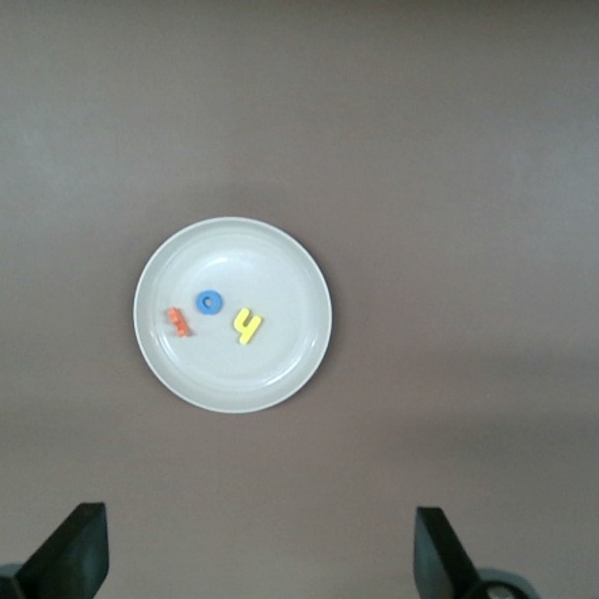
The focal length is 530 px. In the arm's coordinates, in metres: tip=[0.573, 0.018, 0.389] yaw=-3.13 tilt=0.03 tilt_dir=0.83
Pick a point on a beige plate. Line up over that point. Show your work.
Beige plate: at (294, 365)
Spot straight below the gripper: (295, 332)
Offset right in the image: about 0.000 m
Offset up in the image: about -0.033 m
Image right, in the arm's axes = (cos(yaw), sin(yaw)) = (cos(-3.13), sin(-3.13)) = (-1.000, -0.012)
Image up, in the arm's axes = (-sin(yaw), cos(yaw)) = (0.012, -1.000)
Move = offset right * image right + offset up * image up = 0.000 * (-1.000, -0.012) + (-0.033) * (0.012, -1.000) = (0.000, 0.033) m
Target = tip + move = (0.573, 0.018) + (0.000, 0.033) = (0.573, 0.051) m
Length of the move = sqrt(0.000^2 + 0.033^2) = 0.033 m
Lined up before moving (within 0.02 m)? 0.033 >= 0.02, so no
